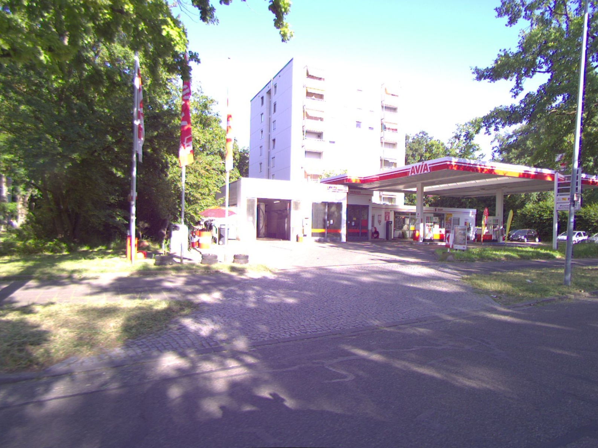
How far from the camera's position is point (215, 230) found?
1939 cm

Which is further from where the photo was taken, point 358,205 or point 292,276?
point 358,205

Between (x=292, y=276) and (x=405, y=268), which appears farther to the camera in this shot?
(x=405, y=268)

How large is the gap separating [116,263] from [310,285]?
243 inches

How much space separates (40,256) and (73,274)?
12.8 ft

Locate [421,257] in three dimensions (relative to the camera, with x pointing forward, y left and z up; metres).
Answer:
(17.62, -5.82, -1.54)

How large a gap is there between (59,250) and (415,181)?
24.0 m

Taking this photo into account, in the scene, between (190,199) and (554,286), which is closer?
(554,286)

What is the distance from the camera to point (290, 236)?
27.9 metres

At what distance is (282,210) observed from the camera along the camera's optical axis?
3219cm

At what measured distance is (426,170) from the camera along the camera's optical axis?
23270 mm

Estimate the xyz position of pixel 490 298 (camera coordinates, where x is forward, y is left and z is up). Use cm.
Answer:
(916, -474, -176)

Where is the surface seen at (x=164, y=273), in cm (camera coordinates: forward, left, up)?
(1065, 392, -138)

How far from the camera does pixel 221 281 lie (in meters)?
9.76

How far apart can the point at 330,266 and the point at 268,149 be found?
158ft

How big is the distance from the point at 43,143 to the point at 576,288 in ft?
53.2

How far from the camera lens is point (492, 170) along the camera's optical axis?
926 inches

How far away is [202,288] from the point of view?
888 cm

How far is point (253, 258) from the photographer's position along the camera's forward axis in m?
14.5

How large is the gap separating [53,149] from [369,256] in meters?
12.9

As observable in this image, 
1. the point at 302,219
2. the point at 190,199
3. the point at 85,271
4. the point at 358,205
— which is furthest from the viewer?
the point at 358,205

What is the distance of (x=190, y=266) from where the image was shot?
452 inches

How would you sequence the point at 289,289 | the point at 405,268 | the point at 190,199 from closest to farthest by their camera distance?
the point at 289,289, the point at 405,268, the point at 190,199
